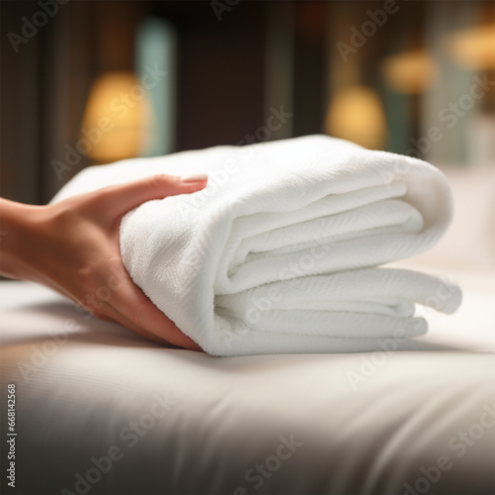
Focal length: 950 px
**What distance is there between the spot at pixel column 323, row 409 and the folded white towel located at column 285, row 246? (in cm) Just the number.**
13.9

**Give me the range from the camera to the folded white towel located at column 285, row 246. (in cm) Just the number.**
66.9

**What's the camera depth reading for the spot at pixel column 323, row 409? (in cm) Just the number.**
57.3

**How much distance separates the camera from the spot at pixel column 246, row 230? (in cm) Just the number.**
63.7

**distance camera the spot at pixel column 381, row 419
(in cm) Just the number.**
56.5

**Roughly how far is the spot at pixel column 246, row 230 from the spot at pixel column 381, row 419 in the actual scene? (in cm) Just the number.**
15.7

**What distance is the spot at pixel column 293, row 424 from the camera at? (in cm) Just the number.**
56.8

